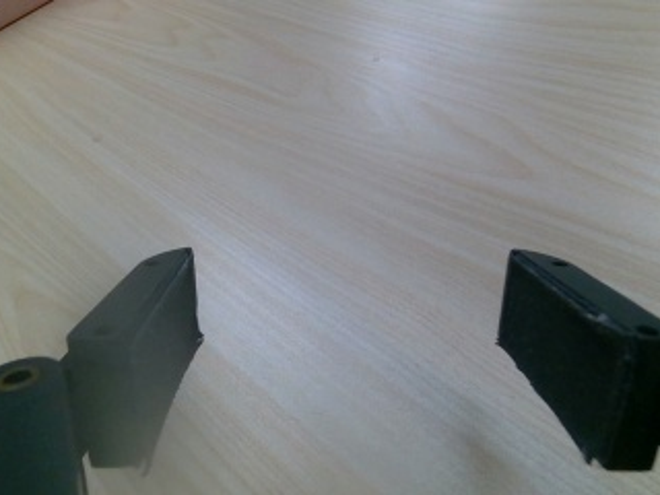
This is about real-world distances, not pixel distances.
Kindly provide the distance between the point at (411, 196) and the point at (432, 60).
about 9.7 centimetres
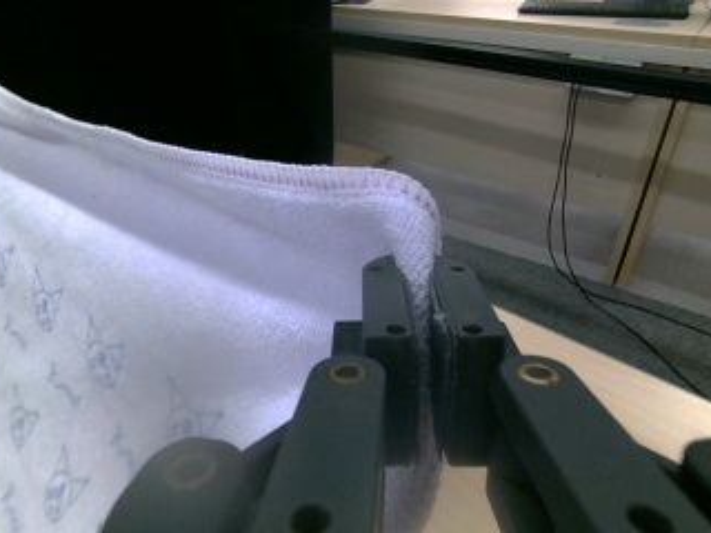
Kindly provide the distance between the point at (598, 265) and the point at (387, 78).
about 90.9 centimetres
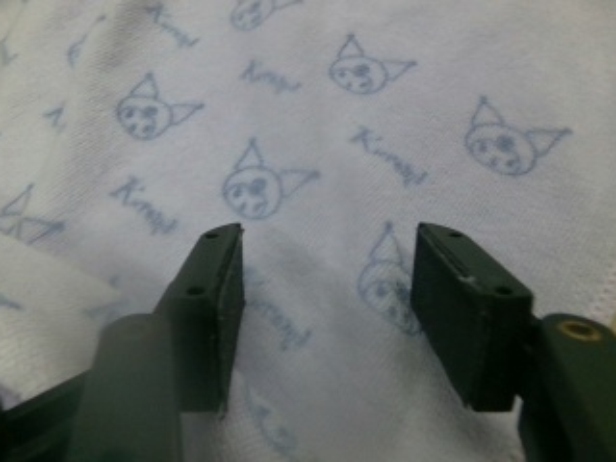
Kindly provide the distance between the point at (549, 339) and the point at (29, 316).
about 10.1 centimetres
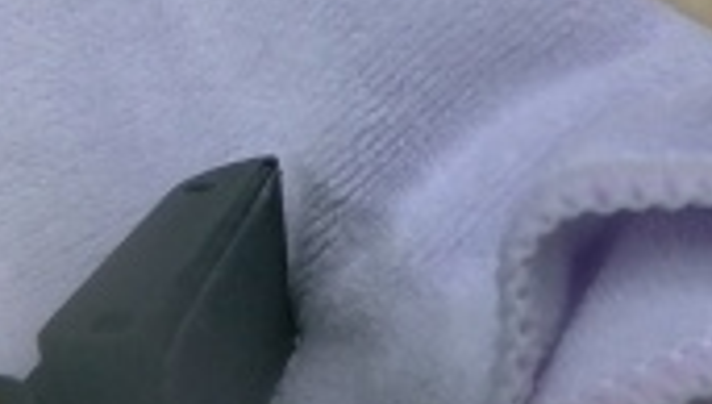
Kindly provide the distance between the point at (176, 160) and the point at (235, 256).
about 4.4 centimetres
